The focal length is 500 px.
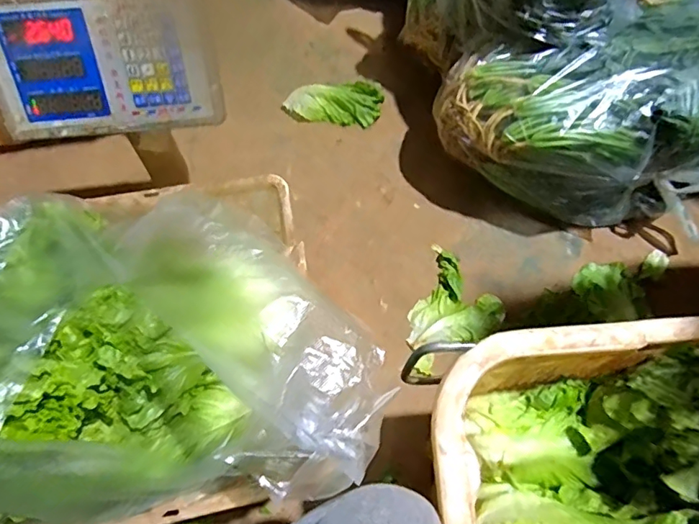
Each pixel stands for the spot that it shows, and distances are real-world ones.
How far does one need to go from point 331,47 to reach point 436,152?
0.34 meters

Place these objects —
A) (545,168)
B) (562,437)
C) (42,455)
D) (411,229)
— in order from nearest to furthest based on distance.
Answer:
(42,455)
(562,437)
(545,168)
(411,229)

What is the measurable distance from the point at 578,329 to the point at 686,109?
1.361 feet

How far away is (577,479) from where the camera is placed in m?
0.50

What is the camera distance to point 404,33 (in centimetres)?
94.7

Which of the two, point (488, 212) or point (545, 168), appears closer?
point (545, 168)

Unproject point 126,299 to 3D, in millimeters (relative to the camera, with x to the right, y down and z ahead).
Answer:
(-229, 39, 515)

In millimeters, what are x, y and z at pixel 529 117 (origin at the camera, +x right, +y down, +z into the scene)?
(247, -199, 688)

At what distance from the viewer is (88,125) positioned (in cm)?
56.8

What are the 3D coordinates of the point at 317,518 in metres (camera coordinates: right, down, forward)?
(-0.023, 0.186, 0.363)

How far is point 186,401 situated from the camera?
0.53 meters

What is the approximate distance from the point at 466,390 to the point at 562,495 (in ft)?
0.60

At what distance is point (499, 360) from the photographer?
0.41 meters

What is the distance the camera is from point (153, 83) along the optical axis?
22.06 inches

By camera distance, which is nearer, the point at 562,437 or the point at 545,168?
the point at 562,437

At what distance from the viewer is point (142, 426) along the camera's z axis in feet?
1.65

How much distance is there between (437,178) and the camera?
89.9 centimetres

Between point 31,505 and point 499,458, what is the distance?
43.8 centimetres

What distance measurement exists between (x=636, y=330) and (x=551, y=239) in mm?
430

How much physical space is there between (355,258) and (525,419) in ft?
1.33

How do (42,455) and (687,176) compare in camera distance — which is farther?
(687,176)

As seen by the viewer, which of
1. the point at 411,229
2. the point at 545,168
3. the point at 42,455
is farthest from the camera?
the point at 411,229

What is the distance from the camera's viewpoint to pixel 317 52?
1.03m
